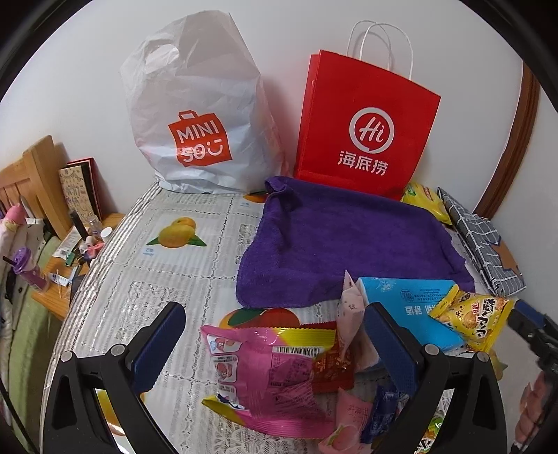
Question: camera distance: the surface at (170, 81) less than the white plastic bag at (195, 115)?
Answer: Yes

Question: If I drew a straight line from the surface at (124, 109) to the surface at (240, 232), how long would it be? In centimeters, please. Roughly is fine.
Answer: That's roughly 44 centimeters.

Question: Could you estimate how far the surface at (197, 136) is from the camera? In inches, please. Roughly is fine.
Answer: Roughly 11 inches.

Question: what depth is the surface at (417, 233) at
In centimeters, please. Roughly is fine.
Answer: The surface at (417, 233) sits about 35 centimeters away.

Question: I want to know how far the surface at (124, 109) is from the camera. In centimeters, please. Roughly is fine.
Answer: The surface at (124, 109) sits about 34 centimeters away.

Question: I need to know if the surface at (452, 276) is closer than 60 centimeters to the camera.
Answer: Yes

